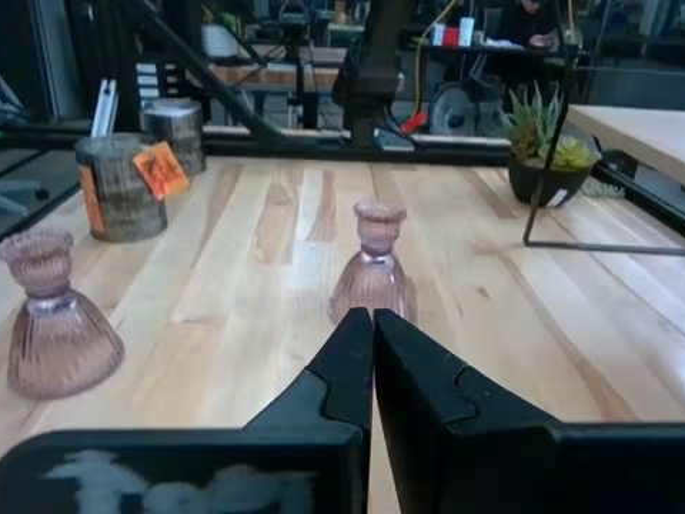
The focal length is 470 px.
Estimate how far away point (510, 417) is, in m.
0.060
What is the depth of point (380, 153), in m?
0.726
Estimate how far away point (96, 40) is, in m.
0.652
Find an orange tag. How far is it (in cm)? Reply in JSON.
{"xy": [159, 166], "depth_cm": 44.6}
